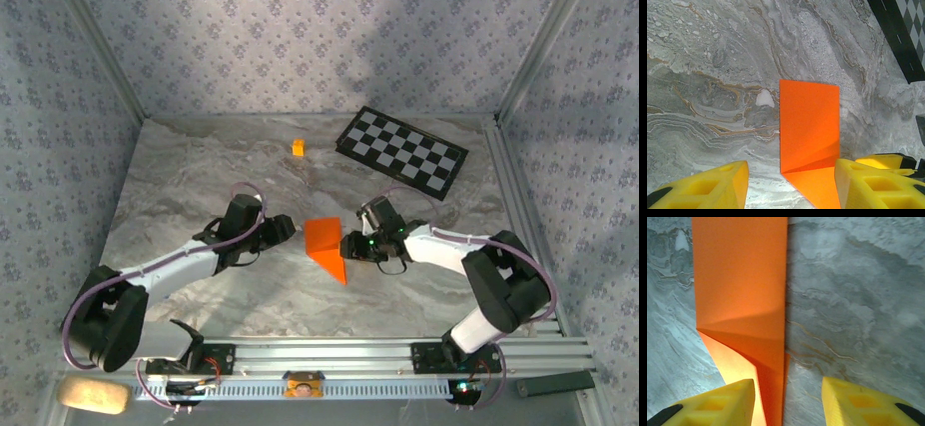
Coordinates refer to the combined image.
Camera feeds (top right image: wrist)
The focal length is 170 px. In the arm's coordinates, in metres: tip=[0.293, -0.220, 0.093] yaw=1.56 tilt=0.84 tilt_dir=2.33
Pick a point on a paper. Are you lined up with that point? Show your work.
Paper: at (810, 126)
Spot straight below the gripper: (736, 150)
Offset right in the picture ≈ 0.092 m
Offset up in the picture ≈ 0.019 m
Picture right, in the arm's axes = (cos(yaw), sin(yaw)) = (cos(1.56), sin(1.56)) = (0.011, 1.000)
Picture up, in the arm's axes = (-sin(yaw), cos(yaw)) = (-1.000, 0.011)
Move = offset right · picture right + offset up · picture up = 0.092 · (0.011, 1.000) + 0.019 · (-1.000, 0.011) = (-0.018, 0.092) m
New position = tip + move = (0.293, -0.220) + (-0.018, 0.092) = (0.275, -0.128) m
Distance to move = √((-0.018)² + 0.092²) = 0.094 m
Lined up (within 0.02 m)? 0.094 ≥ 0.02, so no
